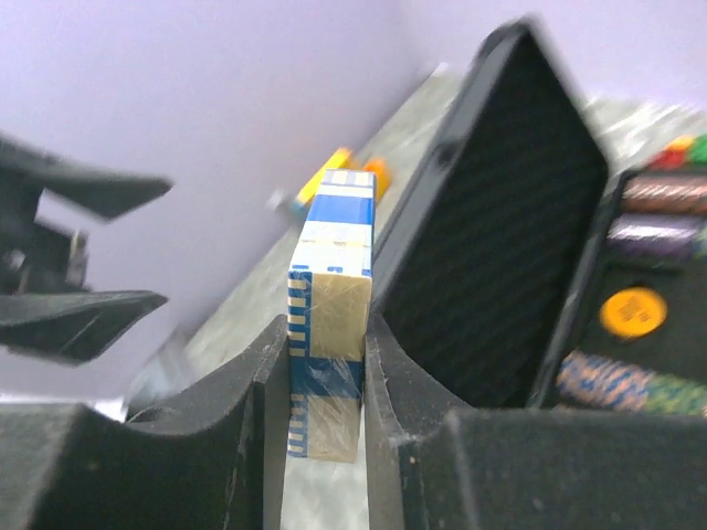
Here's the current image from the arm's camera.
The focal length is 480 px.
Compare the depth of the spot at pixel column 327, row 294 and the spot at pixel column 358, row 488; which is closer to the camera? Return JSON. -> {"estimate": "spot at pixel column 327, row 294"}
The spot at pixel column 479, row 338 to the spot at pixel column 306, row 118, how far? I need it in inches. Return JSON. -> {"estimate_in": 23.1}
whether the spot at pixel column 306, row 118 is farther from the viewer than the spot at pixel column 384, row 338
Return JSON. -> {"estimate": true}
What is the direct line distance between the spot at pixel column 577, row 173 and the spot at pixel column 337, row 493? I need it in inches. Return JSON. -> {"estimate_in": 17.4}
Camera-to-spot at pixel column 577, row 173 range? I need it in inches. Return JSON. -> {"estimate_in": 19.9}
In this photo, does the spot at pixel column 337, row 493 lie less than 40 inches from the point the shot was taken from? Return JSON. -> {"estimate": true}
